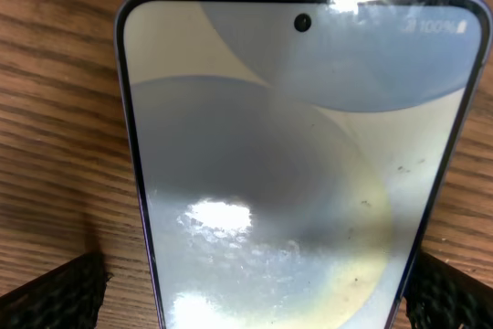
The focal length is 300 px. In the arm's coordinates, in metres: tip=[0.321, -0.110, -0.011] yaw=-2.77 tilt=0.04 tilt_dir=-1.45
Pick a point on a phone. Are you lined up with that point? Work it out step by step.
Phone: at (296, 99)
Where the gripper would land: (242, 270)
Error right in the image ≈ 0.011 m
Error up in the image ≈ 0.057 m
Image right, in the arm's axes = (cos(yaw), sin(yaw)) = (cos(-2.77), sin(-2.77)) = (-0.932, -0.363)
Image up, in the arm's axes = (-sin(yaw), cos(yaw)) = (0.363, -0.932)
Move = error right * image right + error up * image up = 0.011 * (-0.932, -0.363) + 0.057 * (0.363, -0.932) = (0.010, -0.057) m
New position = tip + move = (0.321, -0.110) + (0.010, -0.057) = (0.331, -0.167) m
Distance to move = sqrt(0.010^2 + (-0.057)^2) = 0.058 m
Lined up (within 0.02 m)? 0.058 >= 0.02, so no
